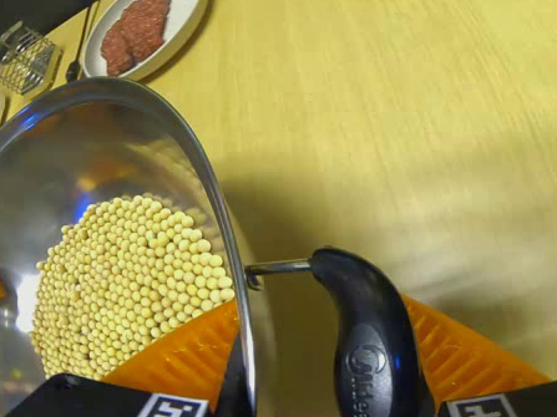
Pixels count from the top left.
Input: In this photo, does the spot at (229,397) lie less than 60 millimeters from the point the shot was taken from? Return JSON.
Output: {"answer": false}
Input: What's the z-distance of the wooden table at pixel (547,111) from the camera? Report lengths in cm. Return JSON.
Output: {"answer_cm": 22.8}
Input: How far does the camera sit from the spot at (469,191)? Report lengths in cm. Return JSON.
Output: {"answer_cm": 24.5}
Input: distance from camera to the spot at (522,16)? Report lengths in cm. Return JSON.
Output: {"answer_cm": 25.0}
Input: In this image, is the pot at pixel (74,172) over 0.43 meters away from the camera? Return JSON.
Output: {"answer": false}
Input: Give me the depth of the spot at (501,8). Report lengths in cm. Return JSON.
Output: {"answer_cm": 26.1}
